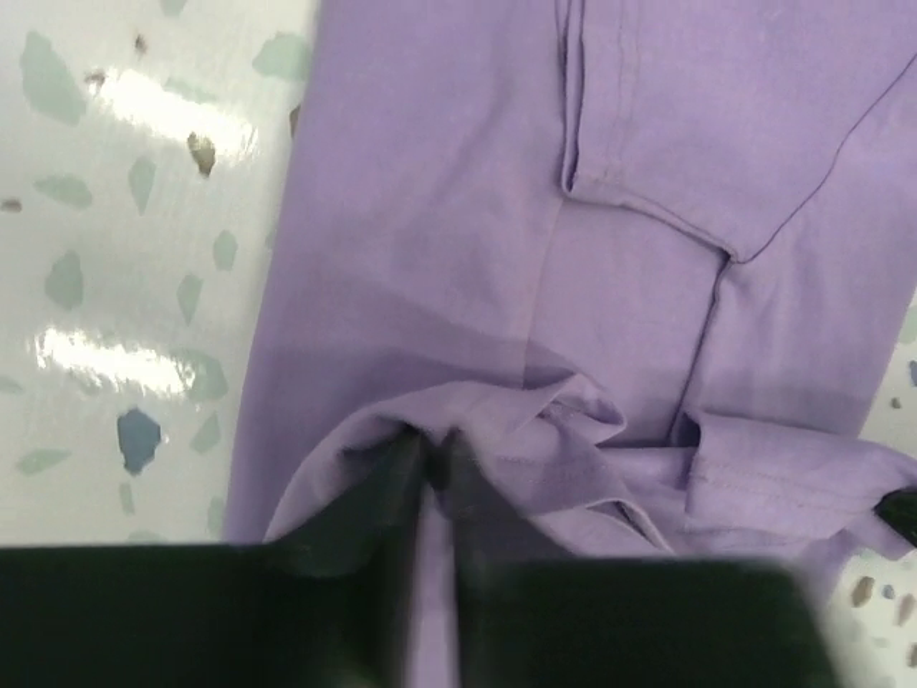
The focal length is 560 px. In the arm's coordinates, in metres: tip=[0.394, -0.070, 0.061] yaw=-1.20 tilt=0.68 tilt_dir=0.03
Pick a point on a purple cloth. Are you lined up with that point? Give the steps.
Purple cloth: at (603, 237)
Spot straight below the gripper: (419, 414)
Error right in the picture ≈ 0.074 m
Error up in the picture ≈ 0.053 m
Picture right, in the arm's axes = (cos(yaw), sin(yaw)) = (cos(-1.20), sin(-1.20)) = (0.362, -0.932)
Picture up, in the arm's axes = (-sin(yaw), cos(yaw)) = (0.932, 0.362)
Move = error right * picture right + error up * picture up = 0.074 * (0.362, -0.932) + 0.053 * (0.932, 0.362) = (0.076, -0.050) m
Target = tip + move = (0.394, -0.070) + (0.076, -0.050) = (0.470, -0.120) m
Length of the move = sqrt(0.076^2 + (-0.050)^2) = 0.091 m
Lined up (within 0.02 m)? 0.091 >= 0.02, so no
